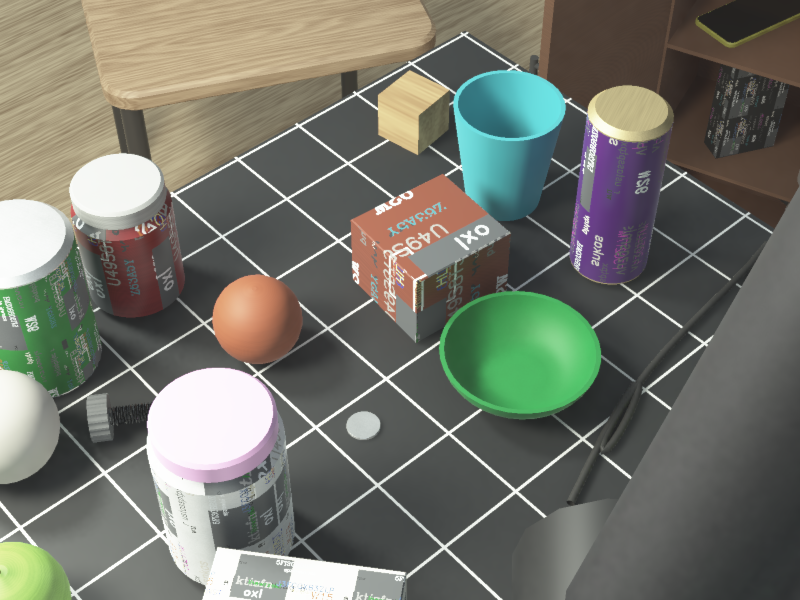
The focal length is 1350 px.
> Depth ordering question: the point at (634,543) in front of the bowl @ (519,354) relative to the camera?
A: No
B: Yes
B
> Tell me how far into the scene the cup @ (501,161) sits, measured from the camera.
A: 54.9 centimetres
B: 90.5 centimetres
B
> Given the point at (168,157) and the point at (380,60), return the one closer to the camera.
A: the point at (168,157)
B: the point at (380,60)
B
